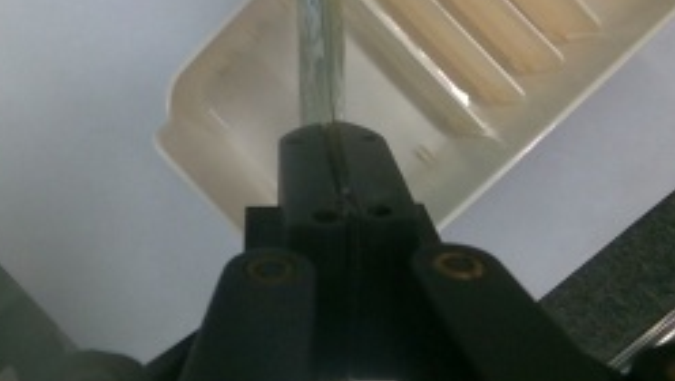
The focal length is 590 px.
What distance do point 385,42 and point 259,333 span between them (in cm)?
29.7

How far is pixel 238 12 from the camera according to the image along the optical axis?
11.63 inches

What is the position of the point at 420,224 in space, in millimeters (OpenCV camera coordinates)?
(12, 5, 92)

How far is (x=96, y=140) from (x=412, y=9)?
206 mm

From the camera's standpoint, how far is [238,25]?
31.4 centimetres

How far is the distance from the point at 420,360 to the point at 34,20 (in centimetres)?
34.8

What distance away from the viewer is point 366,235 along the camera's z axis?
8.8cm

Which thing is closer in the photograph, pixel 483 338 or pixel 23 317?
pixel 483 338

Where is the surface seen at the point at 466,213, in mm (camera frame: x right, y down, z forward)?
(79, 13, 380)

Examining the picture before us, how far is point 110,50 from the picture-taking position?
0.343 m

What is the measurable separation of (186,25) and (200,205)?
111mm

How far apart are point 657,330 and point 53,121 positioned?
1181 mm

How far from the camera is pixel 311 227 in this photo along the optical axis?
0.087m

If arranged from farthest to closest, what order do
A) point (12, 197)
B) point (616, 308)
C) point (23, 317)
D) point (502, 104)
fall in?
point (616, 308) > point (23, 317) > point (12, 197) > point (502, 104)

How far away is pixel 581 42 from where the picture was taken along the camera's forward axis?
0.317 m

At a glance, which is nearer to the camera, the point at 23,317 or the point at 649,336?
the point at 23,317

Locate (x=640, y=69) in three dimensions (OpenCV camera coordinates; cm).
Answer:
(18.0, -7.3, 36.8)

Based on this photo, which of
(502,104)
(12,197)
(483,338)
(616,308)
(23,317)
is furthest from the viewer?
(616,308)

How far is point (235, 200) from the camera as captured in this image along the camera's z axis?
31.4 centimetres

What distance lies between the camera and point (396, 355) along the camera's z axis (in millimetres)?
89

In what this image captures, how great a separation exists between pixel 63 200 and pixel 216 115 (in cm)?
11.3

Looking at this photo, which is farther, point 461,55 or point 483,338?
point 461,55

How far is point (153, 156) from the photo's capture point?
0.358 meters
